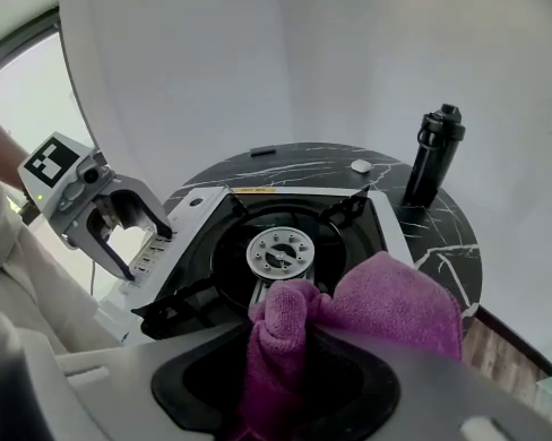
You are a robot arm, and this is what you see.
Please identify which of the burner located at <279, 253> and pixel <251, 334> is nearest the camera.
pixel <251, 334>

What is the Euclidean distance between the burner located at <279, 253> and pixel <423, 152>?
37.2 centimetres

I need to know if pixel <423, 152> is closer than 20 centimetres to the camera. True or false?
false

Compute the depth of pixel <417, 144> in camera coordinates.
63.0 centimetres

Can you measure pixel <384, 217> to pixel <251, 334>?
19.4 centimetres

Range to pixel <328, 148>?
64.3 centimetres

